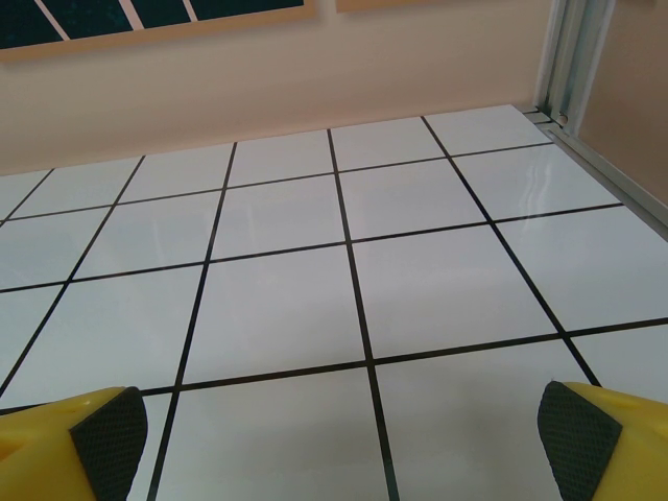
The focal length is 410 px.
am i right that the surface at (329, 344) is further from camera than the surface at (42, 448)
yes
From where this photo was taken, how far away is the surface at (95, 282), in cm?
28.5 cm
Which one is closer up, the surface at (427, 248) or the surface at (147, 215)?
the surface at (427, 248)
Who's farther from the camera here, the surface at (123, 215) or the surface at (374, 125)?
the surface at (374, 125)
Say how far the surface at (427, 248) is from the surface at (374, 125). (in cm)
21.0 cm
